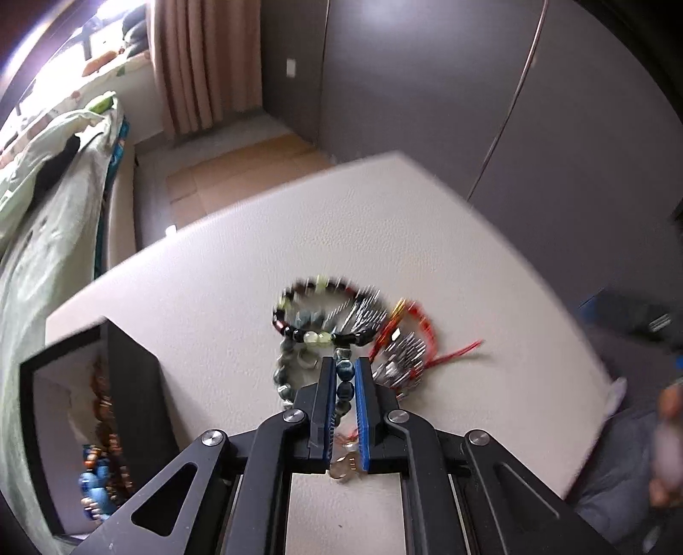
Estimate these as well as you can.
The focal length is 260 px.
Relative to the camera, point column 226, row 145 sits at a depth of 105.7 centimeters.
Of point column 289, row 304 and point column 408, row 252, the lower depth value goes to point column 289, row 304.
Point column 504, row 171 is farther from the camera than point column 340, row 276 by 26.8 centimeters.
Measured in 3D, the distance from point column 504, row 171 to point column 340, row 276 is 51.5 centimeters.
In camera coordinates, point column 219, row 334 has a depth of 15.1 centimeters.
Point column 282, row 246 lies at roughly 18.9 centimeters from the camera.
